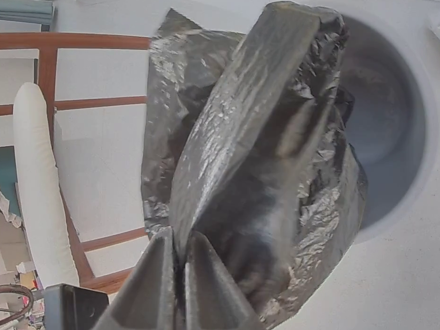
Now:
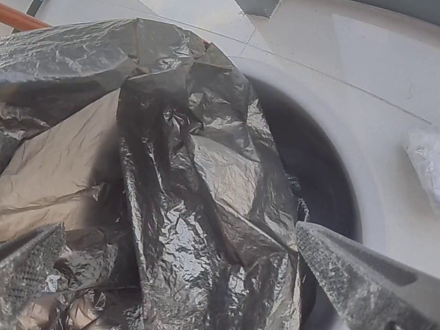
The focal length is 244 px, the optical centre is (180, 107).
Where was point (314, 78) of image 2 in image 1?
out of view
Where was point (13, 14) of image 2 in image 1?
[78, 37]
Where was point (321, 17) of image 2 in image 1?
out of view
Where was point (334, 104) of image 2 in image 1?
[363, 12]
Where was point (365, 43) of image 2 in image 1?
out of view
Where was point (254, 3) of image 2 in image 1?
out of view
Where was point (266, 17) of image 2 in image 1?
out of view
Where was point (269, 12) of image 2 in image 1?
out of view
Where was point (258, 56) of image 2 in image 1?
out of view
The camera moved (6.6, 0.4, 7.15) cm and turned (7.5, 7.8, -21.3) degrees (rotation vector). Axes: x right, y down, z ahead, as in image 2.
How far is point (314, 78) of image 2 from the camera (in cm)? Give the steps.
In image 1: out of view, so can't triangulate
Depth by eye: about 33.5 cm
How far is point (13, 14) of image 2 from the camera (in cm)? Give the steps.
In image 1: (78, 37)
Lens distortion: too large to triangulate
Depth by eye: about 29.6 cm
